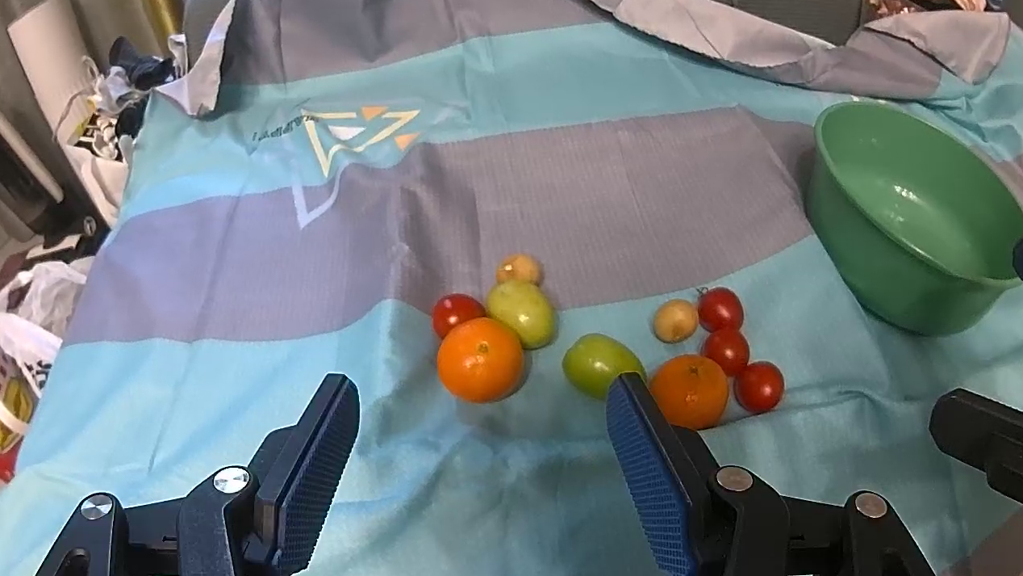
1. The small orange fruit located at (478, 360) — how wide is it in reality? Tell me briefly.
Just about 1.8 inches.
2. Tell which is farther away: the brighter red tomato located at (456, 309) or the small orange fruit located at (478, 360). Answer in a sentence.
The farther one is the brighter red tomato.
3. Please tell me the depth of the green bowl located at (913, 218) as seen from the camera. Tell me briefly.
12.3 inches or so.
